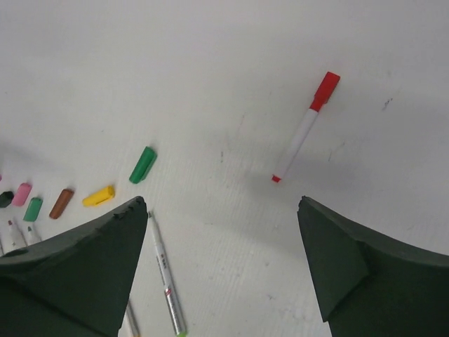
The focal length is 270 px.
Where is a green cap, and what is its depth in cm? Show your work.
Pixel: (149, 156)
Edges: (134, 183), (152, 148)
Span in pixels = sqrt((152 - 134)**2 + (183 - 148)**2) = 39 px
Real span ~ 4.3 cm
Depth = focal length * real span / span in pixels = 270 * 4.3 / 39 = 29.8 cm
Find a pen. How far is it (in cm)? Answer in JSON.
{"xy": [169, 289], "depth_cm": 28.4}
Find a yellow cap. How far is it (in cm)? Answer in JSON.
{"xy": [105, 194], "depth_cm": 30.3}
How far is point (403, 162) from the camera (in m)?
0.223
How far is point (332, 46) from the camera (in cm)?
24.0
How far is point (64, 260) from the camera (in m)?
0.071
